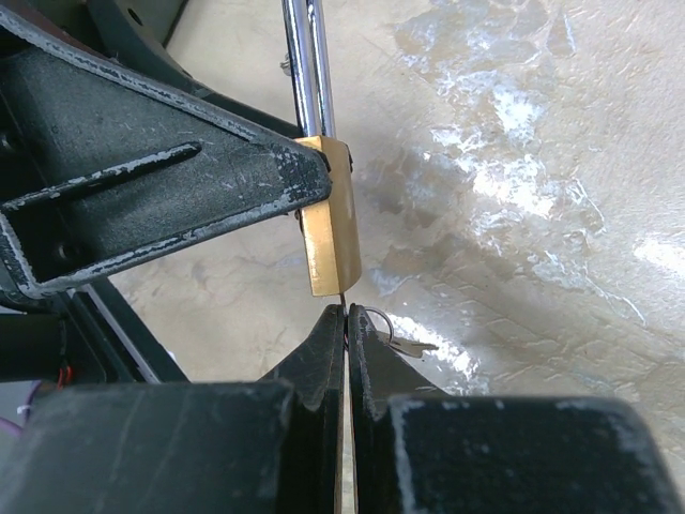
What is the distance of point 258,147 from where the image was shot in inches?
4.27

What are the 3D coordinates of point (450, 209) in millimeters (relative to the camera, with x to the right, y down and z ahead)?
(48, -26, 204)

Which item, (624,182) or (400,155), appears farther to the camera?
(400,155)

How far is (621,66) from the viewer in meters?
0.17

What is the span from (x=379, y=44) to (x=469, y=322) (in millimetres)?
166

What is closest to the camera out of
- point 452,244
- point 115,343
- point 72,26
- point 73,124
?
point 73,124

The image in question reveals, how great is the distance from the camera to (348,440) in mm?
102

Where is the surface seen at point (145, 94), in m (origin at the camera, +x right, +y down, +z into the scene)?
(-0.051, -0.042, 0.104)

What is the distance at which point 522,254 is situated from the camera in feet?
0.60

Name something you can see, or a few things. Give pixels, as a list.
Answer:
- thin flat metal key (343,302)

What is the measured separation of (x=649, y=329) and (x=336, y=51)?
224 millimetres

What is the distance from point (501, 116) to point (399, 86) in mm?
63

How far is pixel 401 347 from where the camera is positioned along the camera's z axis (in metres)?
0.21

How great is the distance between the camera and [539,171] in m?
0.18

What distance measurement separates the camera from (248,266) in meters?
0.28

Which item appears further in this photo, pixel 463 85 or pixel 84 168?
pixel 463 85

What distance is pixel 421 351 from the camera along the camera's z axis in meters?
0.20
